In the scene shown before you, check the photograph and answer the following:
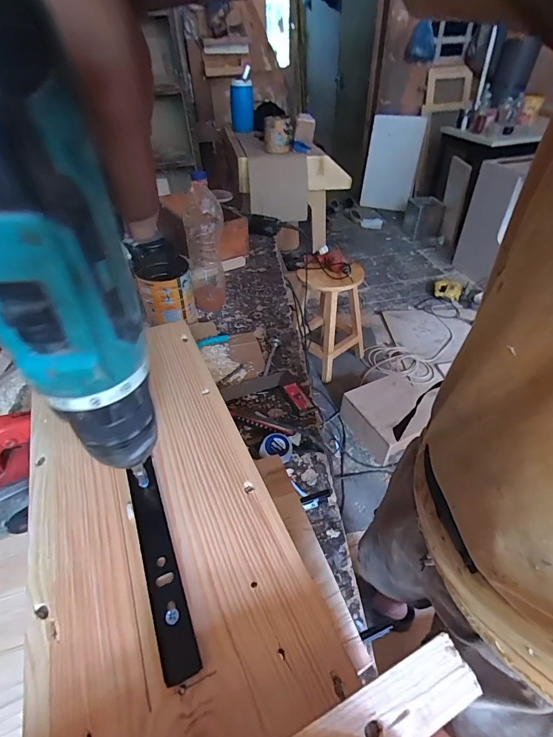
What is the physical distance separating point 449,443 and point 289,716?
0.220m

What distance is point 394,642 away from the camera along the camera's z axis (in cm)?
104.8

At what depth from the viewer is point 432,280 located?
2601 millimetres

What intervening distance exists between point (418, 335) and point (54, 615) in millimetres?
2172

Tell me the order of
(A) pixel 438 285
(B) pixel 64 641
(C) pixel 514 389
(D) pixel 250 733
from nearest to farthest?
(D) pixel 250 733, (B) pixel 64 641, (C) pixel 514 389, (A) pixel 438 285

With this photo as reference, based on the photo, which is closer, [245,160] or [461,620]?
[461,620]

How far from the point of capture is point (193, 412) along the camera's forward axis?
0.887 ft

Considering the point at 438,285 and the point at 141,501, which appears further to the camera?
the point at 438,285

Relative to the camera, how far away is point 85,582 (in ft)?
0.623

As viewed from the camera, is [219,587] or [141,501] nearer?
[219,587]

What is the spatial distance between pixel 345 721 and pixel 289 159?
7.110 feet

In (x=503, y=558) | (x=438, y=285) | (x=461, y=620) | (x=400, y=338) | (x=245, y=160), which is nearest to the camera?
(x=503, y=558)

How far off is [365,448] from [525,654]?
1216 mm

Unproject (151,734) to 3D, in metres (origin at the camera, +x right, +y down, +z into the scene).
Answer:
(-0.053, 0.154, 0.150)

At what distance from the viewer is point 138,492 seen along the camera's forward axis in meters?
0.225

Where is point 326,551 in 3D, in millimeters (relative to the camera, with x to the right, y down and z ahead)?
(73, 270, 528)

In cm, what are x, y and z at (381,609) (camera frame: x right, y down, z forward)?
(29.7, 67.9, 100.6)

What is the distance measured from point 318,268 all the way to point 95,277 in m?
1.585

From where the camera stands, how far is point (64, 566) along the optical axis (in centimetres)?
19.5

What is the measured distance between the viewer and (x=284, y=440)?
62.8 centimetres

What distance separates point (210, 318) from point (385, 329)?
147.7 centimetres

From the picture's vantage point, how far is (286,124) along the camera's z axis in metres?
1.746

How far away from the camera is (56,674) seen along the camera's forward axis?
16.4 centimetres
